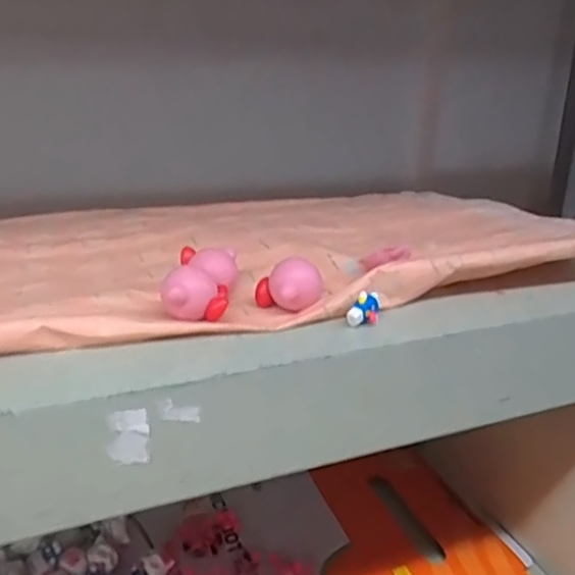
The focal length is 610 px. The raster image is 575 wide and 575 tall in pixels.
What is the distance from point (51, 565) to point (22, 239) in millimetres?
260

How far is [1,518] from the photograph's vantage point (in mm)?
240

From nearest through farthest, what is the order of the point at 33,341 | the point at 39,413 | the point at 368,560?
1. the point at 39,413
2. the point at 33,341
3. the point at 368,560

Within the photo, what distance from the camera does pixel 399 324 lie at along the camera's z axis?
32.7 cm

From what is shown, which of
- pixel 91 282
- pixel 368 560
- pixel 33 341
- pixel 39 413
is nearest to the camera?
pixel 39 413

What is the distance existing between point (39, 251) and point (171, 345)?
0.557ft

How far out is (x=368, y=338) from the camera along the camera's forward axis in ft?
1.020

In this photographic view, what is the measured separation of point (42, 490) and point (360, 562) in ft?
1.123

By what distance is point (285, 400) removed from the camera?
0.941 feet

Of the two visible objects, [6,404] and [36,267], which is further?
[36,267]

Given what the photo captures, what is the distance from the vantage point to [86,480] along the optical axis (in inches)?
10.03

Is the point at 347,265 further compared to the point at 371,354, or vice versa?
the point at 347,265

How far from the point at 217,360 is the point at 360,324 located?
0.272 feet

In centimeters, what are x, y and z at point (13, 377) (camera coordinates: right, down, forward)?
(-11.9, 3.9, 26.4)

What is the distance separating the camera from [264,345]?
297 millimetres

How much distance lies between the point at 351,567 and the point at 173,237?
308 millimetres

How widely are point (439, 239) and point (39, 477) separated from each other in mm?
304

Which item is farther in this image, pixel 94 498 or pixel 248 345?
pixel 248 345

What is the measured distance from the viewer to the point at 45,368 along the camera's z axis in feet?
0.894

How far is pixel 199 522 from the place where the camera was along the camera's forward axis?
0.554 m

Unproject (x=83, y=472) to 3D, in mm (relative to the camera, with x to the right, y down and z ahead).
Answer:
(-85, 77, 254)

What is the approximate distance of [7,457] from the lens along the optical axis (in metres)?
0.238

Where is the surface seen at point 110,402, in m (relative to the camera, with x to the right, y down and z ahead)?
(-0.073, 0.047, 0.252)
